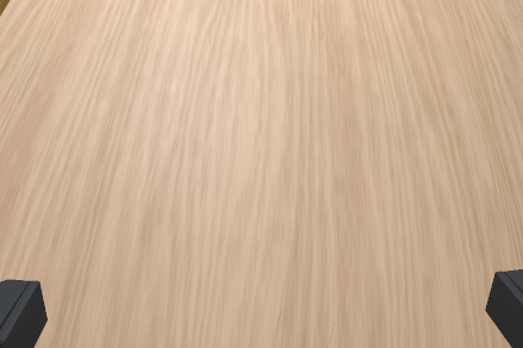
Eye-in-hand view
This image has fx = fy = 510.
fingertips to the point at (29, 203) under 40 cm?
yes

